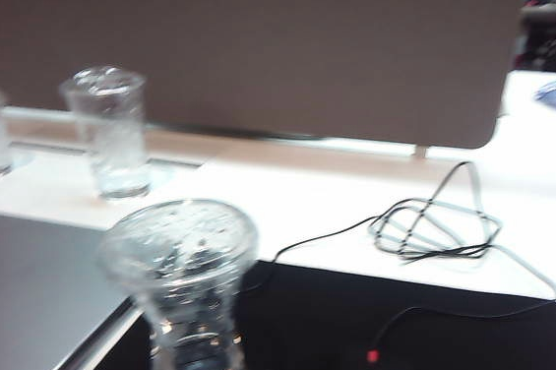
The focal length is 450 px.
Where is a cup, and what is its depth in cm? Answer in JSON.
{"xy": [103, 95], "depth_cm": 50.8}
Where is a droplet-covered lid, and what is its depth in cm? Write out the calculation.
Location: (182, 243)
Edges: (98, 251), (257, 237)
Span in pixels = √((257 - 98)² + (251 - 237)²) = 160 px
Actual span ≈ 9.0 cm
Depth = focal length × actual span / span in pixels = 450 × 9.0 / 160 = 25.3 cm
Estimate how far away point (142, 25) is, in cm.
73.0
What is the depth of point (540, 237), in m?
0.498
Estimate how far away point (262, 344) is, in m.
0.353
